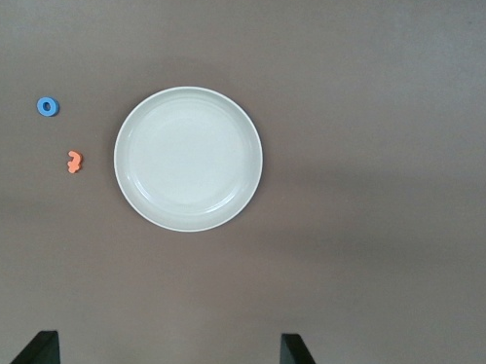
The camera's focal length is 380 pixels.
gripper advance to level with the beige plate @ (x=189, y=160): 37.3 centimetres.
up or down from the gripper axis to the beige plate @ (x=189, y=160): Up.
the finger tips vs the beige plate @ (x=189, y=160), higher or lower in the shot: Lower.
